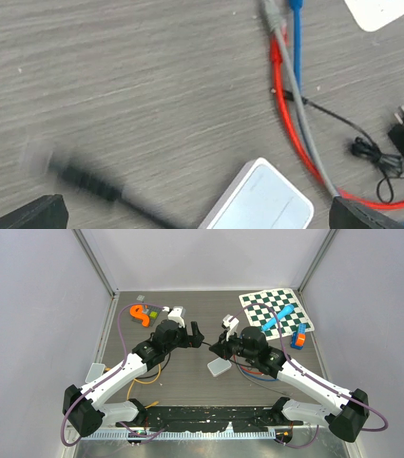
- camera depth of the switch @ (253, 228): 36 cm.
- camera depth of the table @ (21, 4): 36 cm.
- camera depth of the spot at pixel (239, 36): 43 cm.
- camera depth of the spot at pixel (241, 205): 36 cm.
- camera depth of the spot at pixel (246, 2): 44 cm.
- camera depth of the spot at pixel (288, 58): 42 cm.
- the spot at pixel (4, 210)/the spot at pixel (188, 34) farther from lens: The spot at pixel (188, 34).
